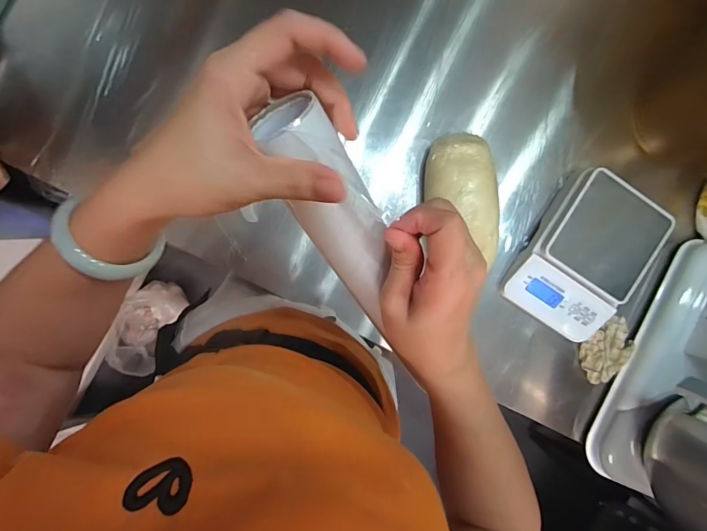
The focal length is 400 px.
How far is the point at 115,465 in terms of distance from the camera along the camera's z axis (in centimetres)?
19.1

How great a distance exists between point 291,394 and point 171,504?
0.12m

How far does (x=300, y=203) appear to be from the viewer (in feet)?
0.77

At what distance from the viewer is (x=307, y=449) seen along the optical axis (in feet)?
0.80

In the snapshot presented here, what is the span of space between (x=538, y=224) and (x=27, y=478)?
24.64 inches

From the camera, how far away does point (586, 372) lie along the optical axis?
639 mm

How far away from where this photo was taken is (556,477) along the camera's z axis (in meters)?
1.40

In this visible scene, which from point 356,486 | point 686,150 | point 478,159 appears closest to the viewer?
point 356,486

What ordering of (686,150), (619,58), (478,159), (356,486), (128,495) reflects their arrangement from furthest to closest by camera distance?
(619,58)
(686,150)
(478,159)
(356,486)
(128,495)

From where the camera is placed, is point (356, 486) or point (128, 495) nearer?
point (128, 495)

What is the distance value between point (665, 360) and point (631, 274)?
0.15 m

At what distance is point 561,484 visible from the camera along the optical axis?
139.3 cm

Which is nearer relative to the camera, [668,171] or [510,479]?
[510,479]

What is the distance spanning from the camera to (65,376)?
31.3cm

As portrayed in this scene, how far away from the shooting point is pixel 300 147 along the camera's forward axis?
0.20 meters

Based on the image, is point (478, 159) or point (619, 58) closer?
point (478, 159)

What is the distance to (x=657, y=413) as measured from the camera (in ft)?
1.96

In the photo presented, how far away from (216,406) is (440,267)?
0.16 meters

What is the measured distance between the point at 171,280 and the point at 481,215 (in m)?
1.14

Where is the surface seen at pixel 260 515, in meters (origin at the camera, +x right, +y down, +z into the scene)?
(-0.044, 0.117, 0.192)

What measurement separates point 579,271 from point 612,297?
0.06 m

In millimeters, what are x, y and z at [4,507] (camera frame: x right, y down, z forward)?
(-136, 94, 160)

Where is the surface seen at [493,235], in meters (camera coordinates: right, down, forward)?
(0.196, -0.043, 0.563)
